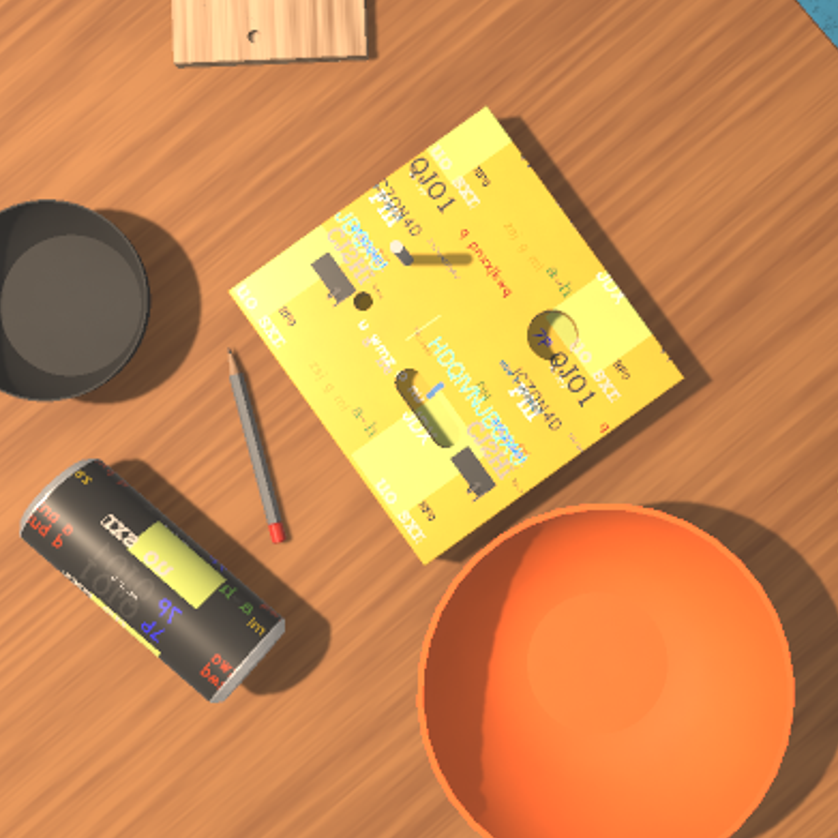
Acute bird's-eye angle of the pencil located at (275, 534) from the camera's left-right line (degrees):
75
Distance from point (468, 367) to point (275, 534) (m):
0.136
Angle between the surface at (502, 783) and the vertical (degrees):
35
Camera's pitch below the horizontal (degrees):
84
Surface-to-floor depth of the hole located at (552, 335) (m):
0.018
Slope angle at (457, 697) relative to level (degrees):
56
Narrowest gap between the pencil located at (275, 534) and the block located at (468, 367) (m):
0.020
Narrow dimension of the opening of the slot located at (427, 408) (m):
0.015
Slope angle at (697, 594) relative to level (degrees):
47
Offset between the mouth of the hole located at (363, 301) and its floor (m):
0.019
